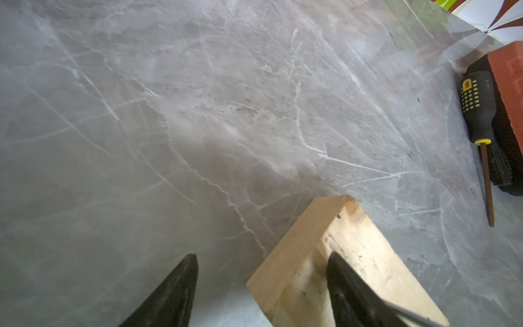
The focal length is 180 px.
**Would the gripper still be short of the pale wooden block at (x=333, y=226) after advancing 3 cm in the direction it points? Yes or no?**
No.

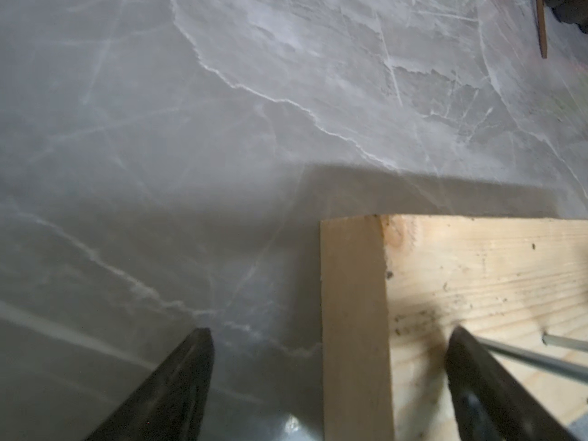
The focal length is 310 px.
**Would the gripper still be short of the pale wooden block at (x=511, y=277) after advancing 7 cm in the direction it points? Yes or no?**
No.

